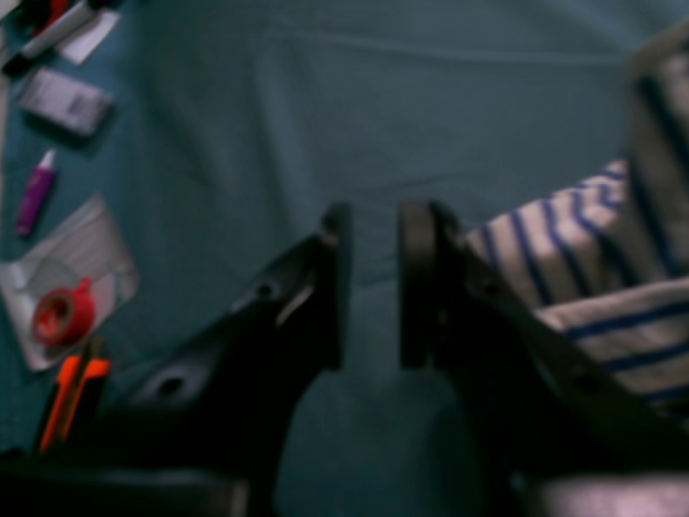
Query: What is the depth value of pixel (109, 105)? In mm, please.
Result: 435 mm
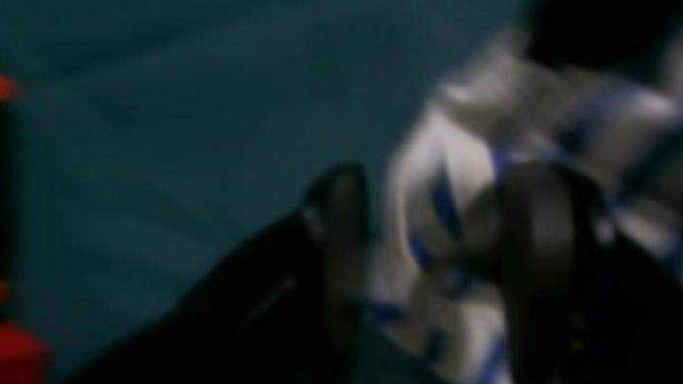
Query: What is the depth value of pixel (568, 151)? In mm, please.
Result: 156 mm
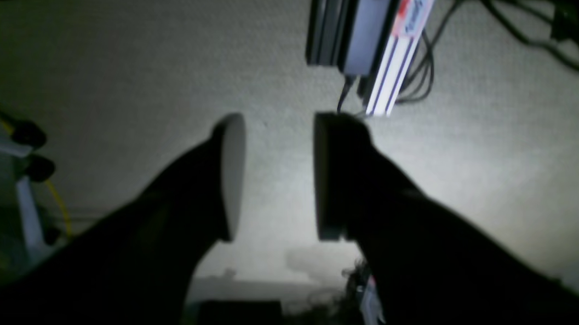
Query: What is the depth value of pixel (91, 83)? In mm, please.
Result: 747 mm
